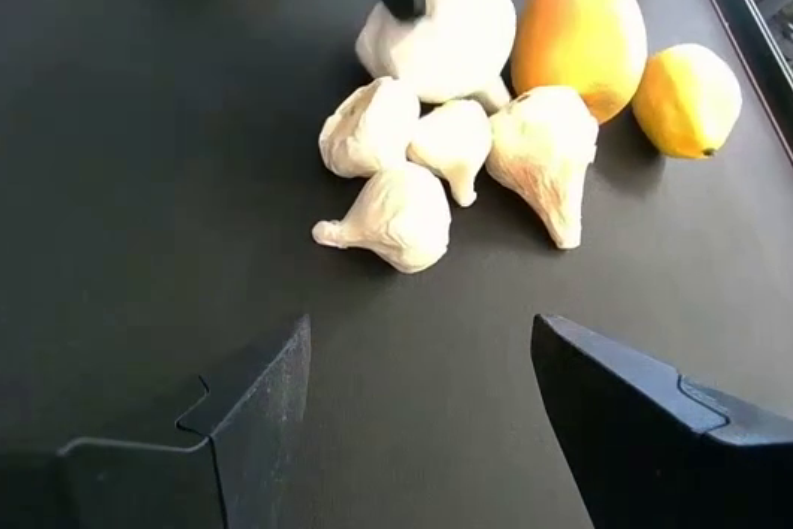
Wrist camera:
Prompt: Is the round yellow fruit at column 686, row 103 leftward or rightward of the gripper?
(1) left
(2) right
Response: 2

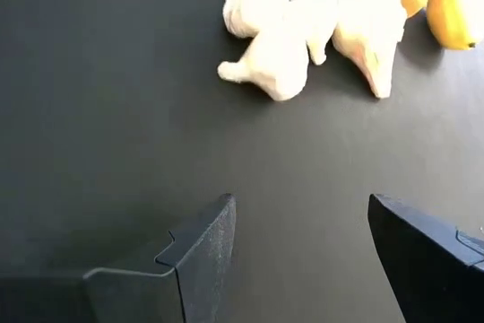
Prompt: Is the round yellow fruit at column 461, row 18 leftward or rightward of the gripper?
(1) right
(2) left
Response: 1

